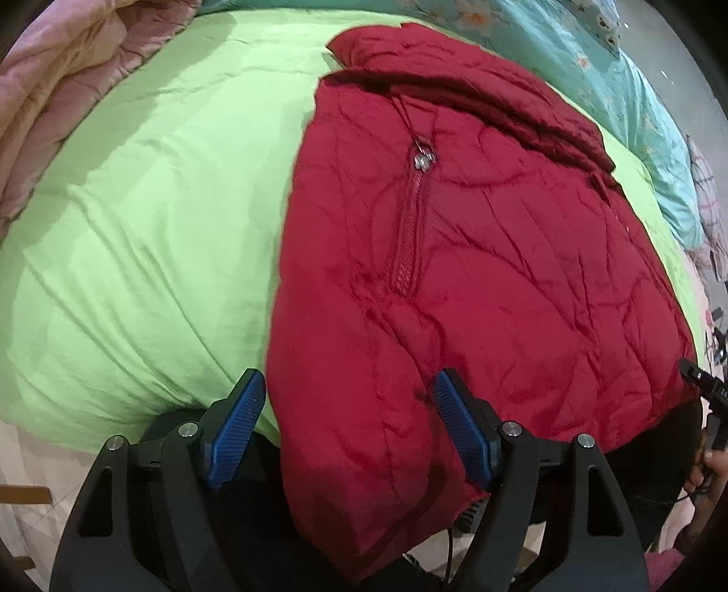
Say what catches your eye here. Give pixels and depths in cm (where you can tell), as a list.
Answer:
- floral blanket (591, 60)
- green sheet (136, 218): 15.2 cm
- pink quilt (59, 85)
- red jacket (477, 273): 14.6 cm

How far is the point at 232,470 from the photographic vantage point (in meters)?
0.068

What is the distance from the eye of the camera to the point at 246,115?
21.5 cm

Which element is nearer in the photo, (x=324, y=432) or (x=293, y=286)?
(x=324, y=432)

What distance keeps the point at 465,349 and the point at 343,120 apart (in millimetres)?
175

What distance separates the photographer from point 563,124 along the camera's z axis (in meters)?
0.226

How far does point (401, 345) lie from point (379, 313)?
1.6 centimetres

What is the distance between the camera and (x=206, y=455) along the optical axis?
0.060 m

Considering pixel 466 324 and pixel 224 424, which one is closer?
pixel 224 424

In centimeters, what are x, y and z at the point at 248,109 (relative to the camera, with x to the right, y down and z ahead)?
(-10.2, -18.6, 22.0)

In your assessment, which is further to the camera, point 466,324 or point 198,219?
point 198,219

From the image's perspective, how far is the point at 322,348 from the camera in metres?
0.098

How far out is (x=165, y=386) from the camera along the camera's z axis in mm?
125

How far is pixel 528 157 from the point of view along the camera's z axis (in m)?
0.228

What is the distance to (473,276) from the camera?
143 mm

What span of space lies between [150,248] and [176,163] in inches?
3.48

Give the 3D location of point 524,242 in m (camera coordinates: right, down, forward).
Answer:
(0.123, -0.039, 0.169)

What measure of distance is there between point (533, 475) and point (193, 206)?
0.220m
